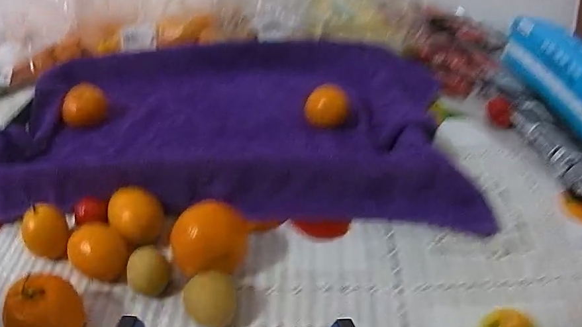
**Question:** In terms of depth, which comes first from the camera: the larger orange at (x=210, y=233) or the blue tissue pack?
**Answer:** the larger orange

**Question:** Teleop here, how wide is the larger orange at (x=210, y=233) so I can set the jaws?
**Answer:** approximately 40 mm

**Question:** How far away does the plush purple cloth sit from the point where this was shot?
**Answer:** approximately 331 mm

